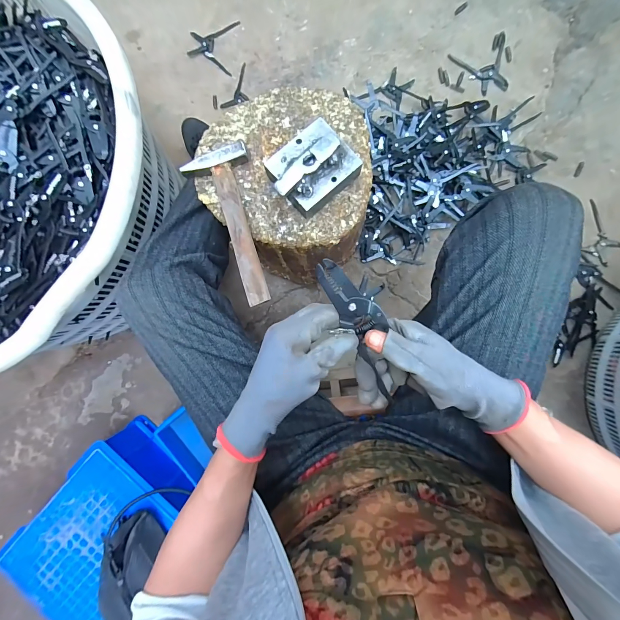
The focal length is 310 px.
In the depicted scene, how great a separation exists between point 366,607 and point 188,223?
0.52m

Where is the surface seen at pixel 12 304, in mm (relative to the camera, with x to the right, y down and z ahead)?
(-430, -8, 446)

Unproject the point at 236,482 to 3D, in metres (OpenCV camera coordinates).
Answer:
(-0.068, 0.160, 0.286)

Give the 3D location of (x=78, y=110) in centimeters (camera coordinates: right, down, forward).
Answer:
(-35.2, -30.4, 46.8)

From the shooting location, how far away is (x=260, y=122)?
423mm

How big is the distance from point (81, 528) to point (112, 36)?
2.820 feet

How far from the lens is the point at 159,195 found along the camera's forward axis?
0.55 m

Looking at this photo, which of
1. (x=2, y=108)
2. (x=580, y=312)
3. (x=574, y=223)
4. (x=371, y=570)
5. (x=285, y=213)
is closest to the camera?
(x=371, y=570)

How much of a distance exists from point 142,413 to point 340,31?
1066 millimetres

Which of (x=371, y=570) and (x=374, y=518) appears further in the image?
(x=374, y=518)

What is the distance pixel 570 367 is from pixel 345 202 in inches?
25.33

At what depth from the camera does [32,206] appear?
17.49 inches

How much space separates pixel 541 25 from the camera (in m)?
0.72

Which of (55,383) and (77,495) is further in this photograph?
(55,383)

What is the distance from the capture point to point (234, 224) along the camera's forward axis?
1.289 ft

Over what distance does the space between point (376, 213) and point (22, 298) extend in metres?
0.64

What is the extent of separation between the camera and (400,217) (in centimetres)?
68.5

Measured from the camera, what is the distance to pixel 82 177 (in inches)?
17.68

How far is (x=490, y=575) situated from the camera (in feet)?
0.60

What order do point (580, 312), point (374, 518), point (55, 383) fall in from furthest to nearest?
point (55, 383) > point (580, 312) > point (374, 518)

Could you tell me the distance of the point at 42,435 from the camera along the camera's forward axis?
776 mm

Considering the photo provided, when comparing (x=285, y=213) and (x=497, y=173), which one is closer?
(x=285, y=213)

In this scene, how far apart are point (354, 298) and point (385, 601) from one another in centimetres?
21.1
